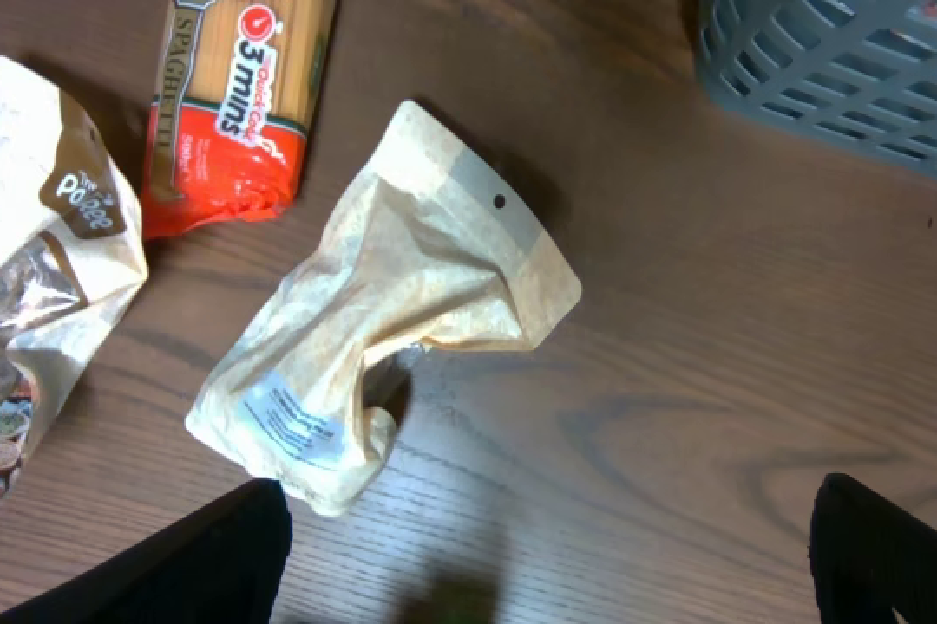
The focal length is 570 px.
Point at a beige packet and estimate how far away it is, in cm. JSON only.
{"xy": [436, 271], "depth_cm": 29.1}
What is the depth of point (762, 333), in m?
0.344
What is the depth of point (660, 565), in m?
0.343
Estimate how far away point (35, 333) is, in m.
0.293
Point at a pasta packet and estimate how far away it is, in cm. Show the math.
Pixel: (240, 77)
Edge pixels: (154, 104), (308, 131)
Apparent span = √((308 − 154)² + (131 − 104)²) = 156 px
Actual span ≈ 7.7 cm
Depth = focal length × actual span / apparent span = 570 × 7.7 / 156 = 28.1 cm
